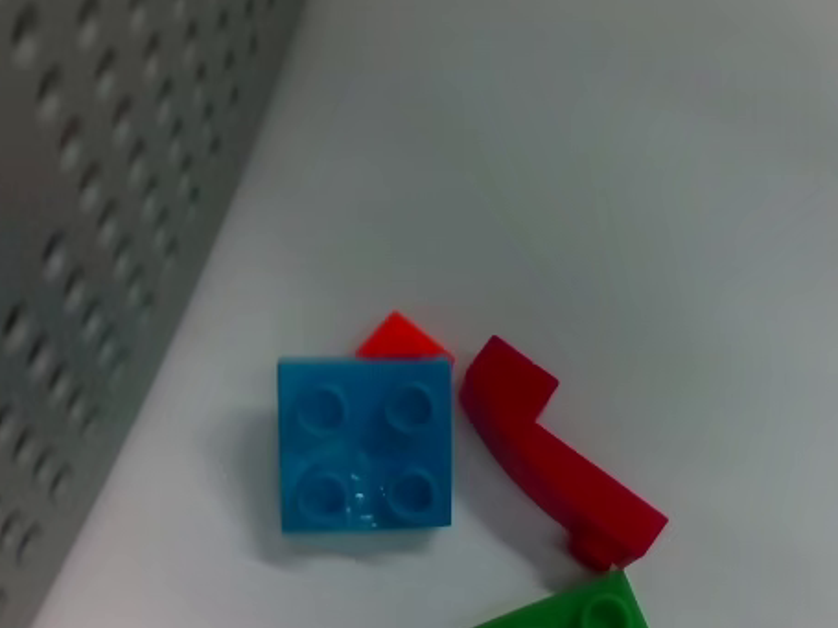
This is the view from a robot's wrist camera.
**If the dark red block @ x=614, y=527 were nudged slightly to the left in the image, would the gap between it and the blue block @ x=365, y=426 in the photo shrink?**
yes

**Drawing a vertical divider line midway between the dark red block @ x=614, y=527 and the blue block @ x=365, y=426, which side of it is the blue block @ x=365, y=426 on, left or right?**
left

